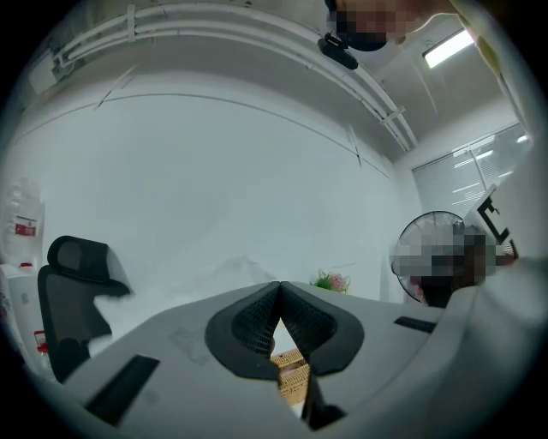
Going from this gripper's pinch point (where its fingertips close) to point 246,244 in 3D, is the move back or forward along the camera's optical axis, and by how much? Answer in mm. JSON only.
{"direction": "forward", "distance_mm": 467}

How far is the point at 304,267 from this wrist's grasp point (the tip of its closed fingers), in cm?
61.5

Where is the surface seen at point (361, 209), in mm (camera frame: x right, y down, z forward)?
(748, -73, 1012)

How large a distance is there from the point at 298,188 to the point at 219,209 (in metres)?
0.469

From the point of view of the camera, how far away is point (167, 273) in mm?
414

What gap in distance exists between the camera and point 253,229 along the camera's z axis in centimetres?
60.7

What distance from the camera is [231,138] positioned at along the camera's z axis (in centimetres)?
66.7

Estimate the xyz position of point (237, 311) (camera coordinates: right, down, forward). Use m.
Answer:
(-0.020, 0.050, 0.058)

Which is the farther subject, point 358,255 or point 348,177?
point 348,177

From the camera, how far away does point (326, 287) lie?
0.546m

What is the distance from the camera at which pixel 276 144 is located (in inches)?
30.96

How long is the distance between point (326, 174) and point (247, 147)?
595mm

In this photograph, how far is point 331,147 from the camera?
3.404 ft

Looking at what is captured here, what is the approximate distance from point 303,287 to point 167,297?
61.9 cm

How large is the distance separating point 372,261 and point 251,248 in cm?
104.8

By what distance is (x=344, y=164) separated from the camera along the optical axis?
1.062 metres

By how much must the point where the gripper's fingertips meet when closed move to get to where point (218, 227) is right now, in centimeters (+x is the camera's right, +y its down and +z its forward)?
(-26.3, -1.0, 43.6)

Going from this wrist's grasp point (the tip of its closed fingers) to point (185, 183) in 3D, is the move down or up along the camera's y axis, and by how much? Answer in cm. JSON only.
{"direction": "up", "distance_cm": 21.7}

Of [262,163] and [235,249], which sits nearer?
[235,249]

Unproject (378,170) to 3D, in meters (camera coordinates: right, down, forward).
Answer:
(1.367, -0.642, 1.418)

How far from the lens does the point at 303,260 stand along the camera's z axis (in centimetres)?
67.5

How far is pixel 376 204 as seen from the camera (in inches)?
45.83

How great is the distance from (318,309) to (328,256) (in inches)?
30.43

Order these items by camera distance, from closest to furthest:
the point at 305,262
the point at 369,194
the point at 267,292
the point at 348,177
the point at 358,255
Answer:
the point at 267,292
the point at 305,262
the point at 358,255
the point at 348,177
the point at 369,194

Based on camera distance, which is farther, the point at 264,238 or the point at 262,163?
the point at 262,163

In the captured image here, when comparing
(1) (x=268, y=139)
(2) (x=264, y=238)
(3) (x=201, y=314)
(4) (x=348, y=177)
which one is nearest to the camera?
(3) (x=201, y=314)

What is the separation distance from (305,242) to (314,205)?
0.806 feet
